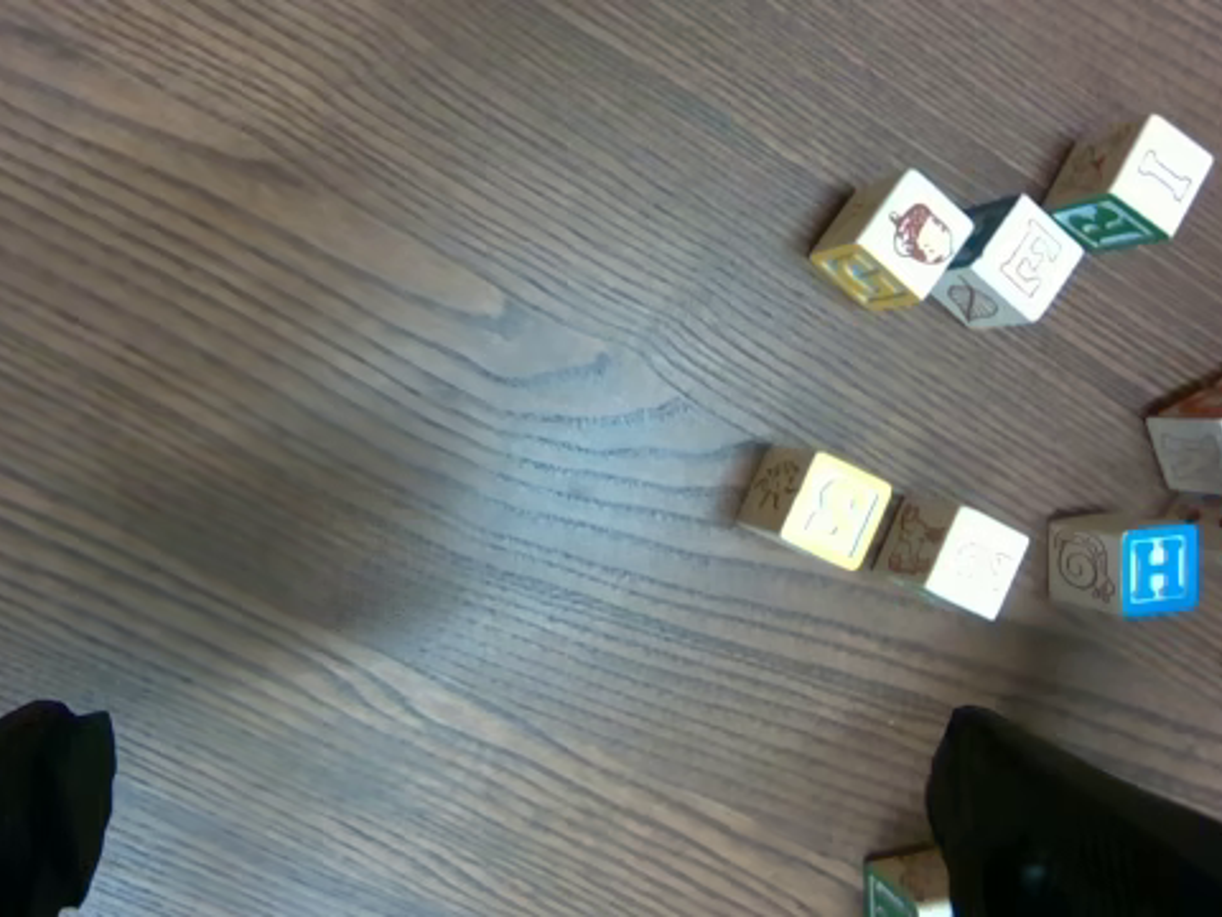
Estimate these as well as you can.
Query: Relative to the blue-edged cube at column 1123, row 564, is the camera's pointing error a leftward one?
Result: yes
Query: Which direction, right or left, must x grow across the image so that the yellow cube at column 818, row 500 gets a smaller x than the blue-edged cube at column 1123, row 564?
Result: right
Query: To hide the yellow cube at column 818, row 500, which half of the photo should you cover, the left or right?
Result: right
